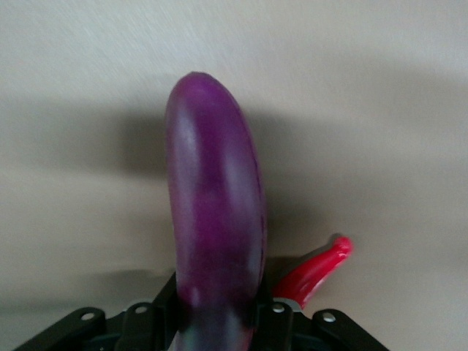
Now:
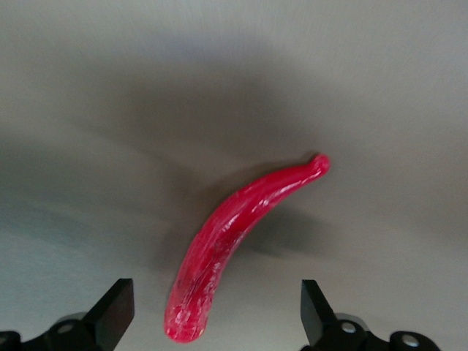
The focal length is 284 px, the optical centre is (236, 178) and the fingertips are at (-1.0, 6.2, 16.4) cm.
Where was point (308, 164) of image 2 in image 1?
[334, 248]
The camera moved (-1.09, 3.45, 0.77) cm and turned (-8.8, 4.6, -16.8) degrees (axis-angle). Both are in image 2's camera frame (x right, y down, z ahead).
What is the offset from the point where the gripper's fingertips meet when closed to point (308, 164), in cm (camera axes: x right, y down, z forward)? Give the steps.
Same point in image 1: (334, 248)
Lens distortion: small
Corrected for the turn = (334, 248) rotated by (8.8, -4.6, 16.8) degrees = (290, 223)
Shift in y = 223 - 164 = 59 px
Pixels from centre = 223 - 178 = 45 px
Depth = (focal length * move down - pixels from centre * move ahead) / shift = (284 * 3.45 - 45 * 0.77) / 59 = (979.8 - 34.65) / 59 = 945.15 / 59 = 16.0 cm
Right of the camera = (x - centre x) * depth / focal length = (308 - 236) * 16.0 / 284 = 4.1 cm
Down from the camera = (y - centre y) * depth / focal length = (164 - 178) * 16.0 / 284 = -0.8 cm
From the fingertips = (right, down, depth) - fingertips = (4.1, -0.8, 16.0) - (-1.0, 6.2, 16.4) = (5.1, -7.0, -0.4) cm
If I closed now, would that point be between the fingertips? no
